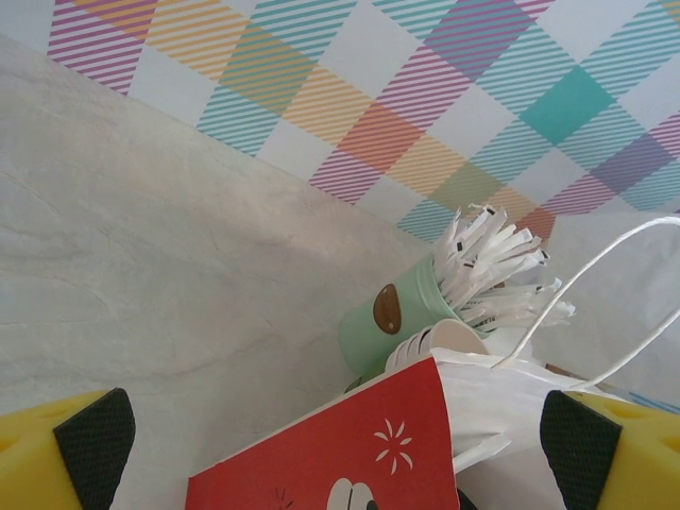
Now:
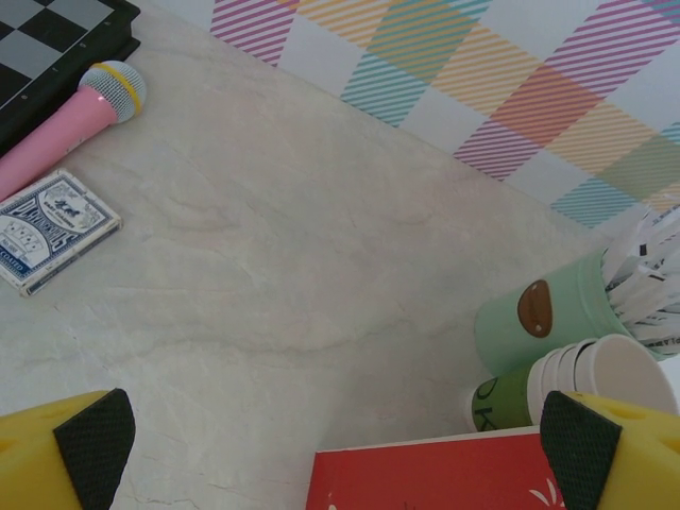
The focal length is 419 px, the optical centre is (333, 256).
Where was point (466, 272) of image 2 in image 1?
[328, 286]
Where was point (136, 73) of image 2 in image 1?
out of view
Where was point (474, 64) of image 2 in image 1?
[318, 99]
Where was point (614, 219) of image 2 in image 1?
[447, 234]
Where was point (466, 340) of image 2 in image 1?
[333, 348]
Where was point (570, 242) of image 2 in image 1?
[415, 256]
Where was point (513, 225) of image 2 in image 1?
[367, 243]
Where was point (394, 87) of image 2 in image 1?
[248, 118]
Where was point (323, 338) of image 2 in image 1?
[190, 360]
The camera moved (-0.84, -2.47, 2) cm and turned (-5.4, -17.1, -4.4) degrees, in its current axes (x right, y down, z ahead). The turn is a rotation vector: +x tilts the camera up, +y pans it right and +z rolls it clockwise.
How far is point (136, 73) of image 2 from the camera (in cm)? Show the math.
In image 1: out of view, so can't triangulate
Depth ~ 38.6 cm
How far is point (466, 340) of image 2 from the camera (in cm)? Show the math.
In image 1: (333, 348)
Lens distortion: small
With the camera's turn undone = (333, 348) rotated by (5.4, 17.1, 4.4) degrees = (455, 315)
Parallax in y = 315 - 340 = -25 px
Pixels from centre = 315 - 256 = 59 px
Depth = (focal length * move down - pixels from centre * move ahead) / parallax = (419 * (-2.47) - 59 * 2) / (-25) = (-1034.93 - 118) / (-25) = -1152.93 / (-25) = 46.1 cm
